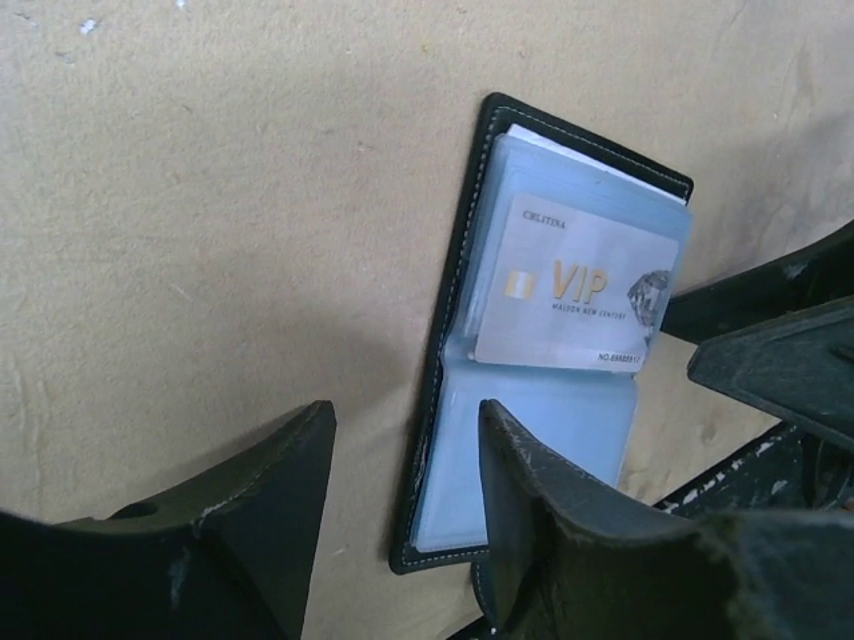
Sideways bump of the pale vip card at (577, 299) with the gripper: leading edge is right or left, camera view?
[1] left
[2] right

2

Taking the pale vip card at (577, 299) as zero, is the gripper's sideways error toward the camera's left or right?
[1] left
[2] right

1

